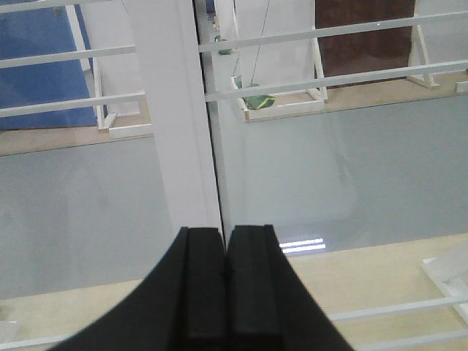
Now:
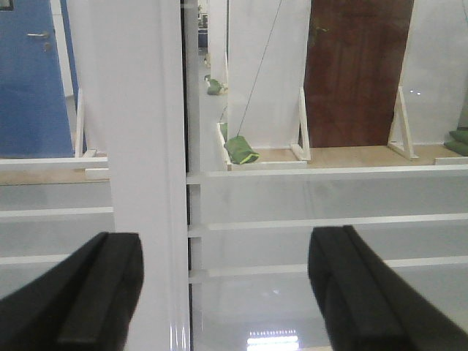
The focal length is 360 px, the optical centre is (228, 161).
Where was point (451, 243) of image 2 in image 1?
[446, 44]
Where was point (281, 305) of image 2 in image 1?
[292, 123]
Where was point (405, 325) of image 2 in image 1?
on the gripper
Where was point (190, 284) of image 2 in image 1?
[208, 104]
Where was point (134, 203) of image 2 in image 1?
[150, 19]
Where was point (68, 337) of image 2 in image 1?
on the gripper
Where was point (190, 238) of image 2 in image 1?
[203, 57]
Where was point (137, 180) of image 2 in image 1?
out of view
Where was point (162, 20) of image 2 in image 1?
out of view
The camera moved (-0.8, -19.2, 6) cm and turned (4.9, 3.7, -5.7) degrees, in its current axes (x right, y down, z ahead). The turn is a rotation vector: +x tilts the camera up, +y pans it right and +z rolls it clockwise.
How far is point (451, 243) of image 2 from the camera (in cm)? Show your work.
Same point in image 1: (446, 44)
Lens distortion: small
With the camera's turn undone = (446, 44) rotated by (-4.9, -3.7, 5.7) degrees = (420, 100)
Disparity in y = 100 - 243 = -143 px
Pixels from centre = 100 - 161 = -61 px
Depth = (focal length * move down - pixels from centre * move ahead) / disparity = (360 * (-19.2) - (-61) * 6) / (-143) = (-6912 - (-366)) / (-143) = -6546 / (-143) = 45.8 cm
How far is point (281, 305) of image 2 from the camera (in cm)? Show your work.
Same point in image 1: (292, 123)
Lens distortion: small
With the camera's turn undone = (292, 123) rotated by (-4.9, -3.7, 5.7) degrees = (270, 159)
Disparity in y = 159 - 305 = -146 px
Pixels from centre = 159 - 161 = -2 px
Depth = (focal length * move down - pixels from centre * move ahead) / disparity = (360 * (-19.2) - (-2) * 6) / (-146) = (-6912 - (-12)) / (-146) = -6900 / (-146) = 47.3 cm
